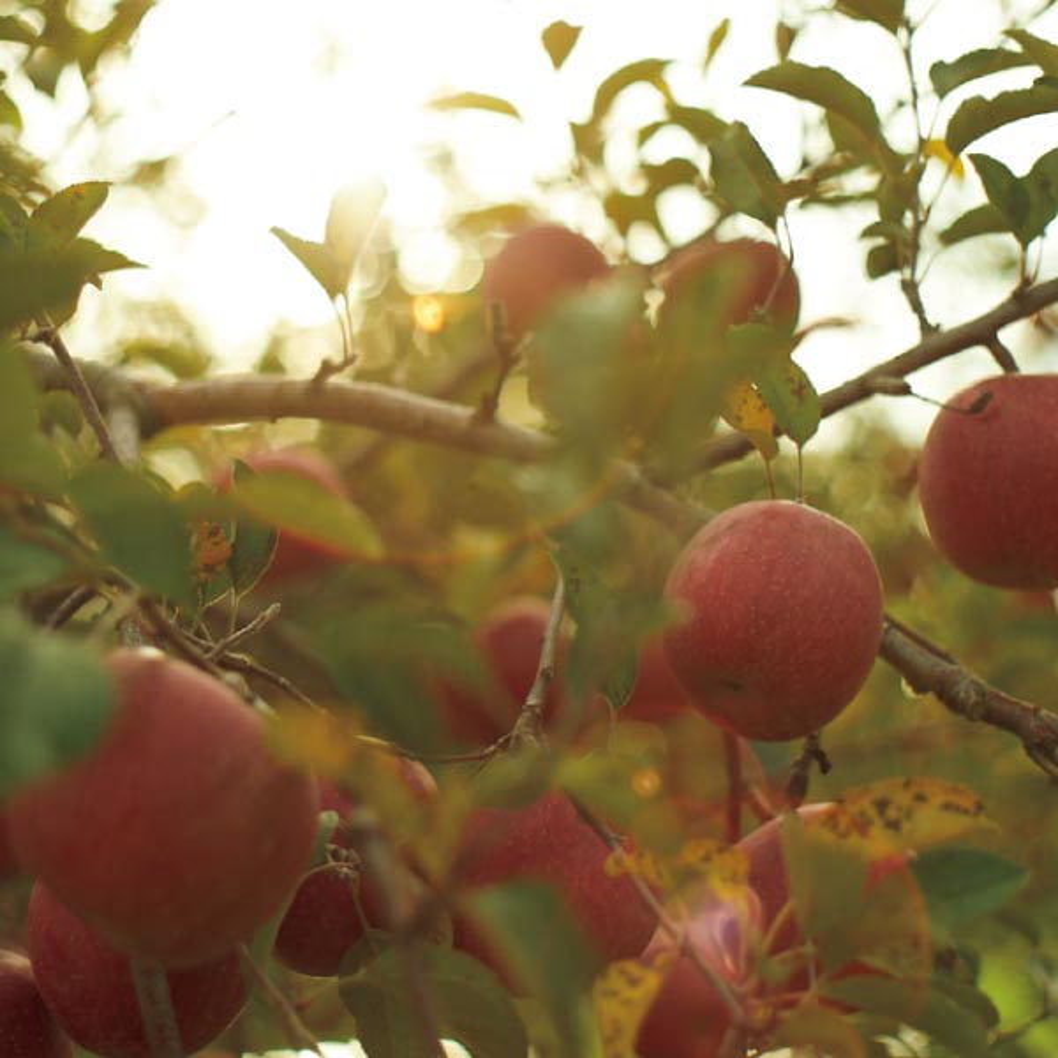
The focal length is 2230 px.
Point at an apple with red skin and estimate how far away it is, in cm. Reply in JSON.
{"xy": [171, 819], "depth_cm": 63.5}
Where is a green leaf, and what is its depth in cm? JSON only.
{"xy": [309, 512], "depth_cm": 61.1}
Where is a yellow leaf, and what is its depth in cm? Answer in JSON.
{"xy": [916, 812], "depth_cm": 72.6}
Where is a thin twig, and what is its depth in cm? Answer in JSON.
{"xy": [542, 678], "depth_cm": 82.4}
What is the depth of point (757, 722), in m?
0.882
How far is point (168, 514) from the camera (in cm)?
61.2
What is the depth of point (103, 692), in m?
0.546
